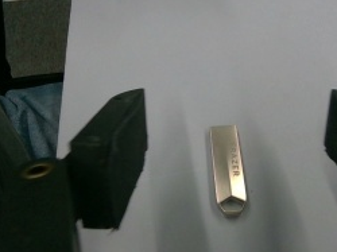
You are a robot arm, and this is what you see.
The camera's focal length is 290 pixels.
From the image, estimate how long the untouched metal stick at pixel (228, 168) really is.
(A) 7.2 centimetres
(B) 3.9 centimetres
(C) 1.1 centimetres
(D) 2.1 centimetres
(B)

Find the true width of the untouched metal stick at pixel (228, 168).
1.2 centimetres

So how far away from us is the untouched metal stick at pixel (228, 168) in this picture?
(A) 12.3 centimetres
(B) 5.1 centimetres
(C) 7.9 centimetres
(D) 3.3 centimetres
(A)

